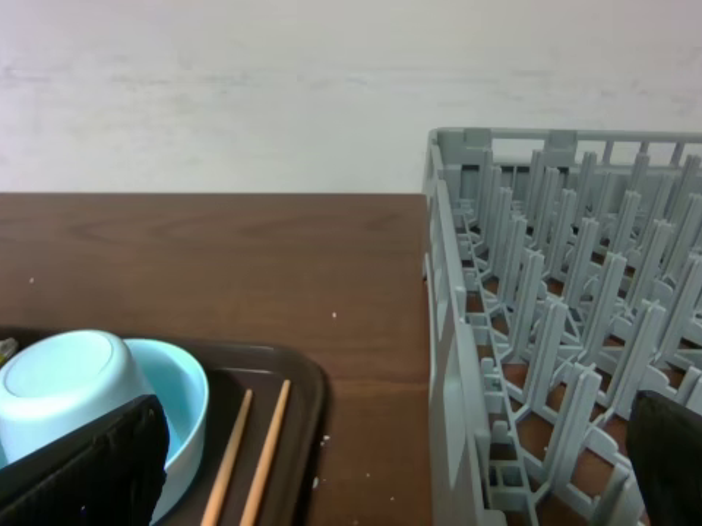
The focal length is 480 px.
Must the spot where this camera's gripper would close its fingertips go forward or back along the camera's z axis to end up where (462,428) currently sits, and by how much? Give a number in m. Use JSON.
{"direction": "forward", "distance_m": 0.077}

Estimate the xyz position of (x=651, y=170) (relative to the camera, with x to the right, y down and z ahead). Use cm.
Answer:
(31.4, -9.7, 47.0)

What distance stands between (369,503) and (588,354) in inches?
7.09

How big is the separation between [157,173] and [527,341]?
1.649 ft

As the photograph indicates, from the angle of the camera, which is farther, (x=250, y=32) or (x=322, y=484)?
(x=250, y=32)

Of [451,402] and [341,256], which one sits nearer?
[451,402]

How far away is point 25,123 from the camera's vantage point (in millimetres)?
600

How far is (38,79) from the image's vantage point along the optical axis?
0.572 m

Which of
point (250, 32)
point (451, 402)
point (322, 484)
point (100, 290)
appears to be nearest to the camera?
point (451, 402)

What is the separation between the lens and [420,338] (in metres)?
0.371

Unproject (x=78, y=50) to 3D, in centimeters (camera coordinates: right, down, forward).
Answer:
(-30.6, -24.0, 55.3)

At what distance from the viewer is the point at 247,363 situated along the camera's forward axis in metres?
0.347

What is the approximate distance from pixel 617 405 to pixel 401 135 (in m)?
0.399

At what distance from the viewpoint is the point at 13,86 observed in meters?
0.579

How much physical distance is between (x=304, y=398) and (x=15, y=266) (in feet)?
1.137

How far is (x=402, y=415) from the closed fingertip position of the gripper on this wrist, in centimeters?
22.3

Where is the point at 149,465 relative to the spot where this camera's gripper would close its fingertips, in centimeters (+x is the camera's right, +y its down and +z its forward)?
(-4.5, 0.4, -0.2)

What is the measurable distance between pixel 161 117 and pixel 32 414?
0.455m

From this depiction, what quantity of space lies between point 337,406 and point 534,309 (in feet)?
0.481

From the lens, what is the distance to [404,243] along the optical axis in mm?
502

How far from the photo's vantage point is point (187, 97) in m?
0.570

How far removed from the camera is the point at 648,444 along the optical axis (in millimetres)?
85

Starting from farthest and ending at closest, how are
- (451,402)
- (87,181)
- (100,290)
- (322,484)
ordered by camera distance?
(87,181) > (100,290) > (322,484) > (451,402)

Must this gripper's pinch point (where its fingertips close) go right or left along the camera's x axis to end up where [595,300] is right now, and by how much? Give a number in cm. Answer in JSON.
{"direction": "right", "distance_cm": 15.6}

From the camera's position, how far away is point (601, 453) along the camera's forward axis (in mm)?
253

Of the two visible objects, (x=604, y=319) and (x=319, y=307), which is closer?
(x=604, y=319)

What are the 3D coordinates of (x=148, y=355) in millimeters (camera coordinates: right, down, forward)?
(-121, 56, 295)
